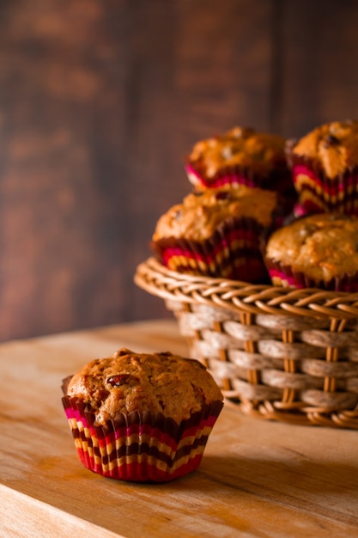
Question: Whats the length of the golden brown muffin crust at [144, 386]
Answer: 6.7 cm

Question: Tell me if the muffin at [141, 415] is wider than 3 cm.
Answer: yes

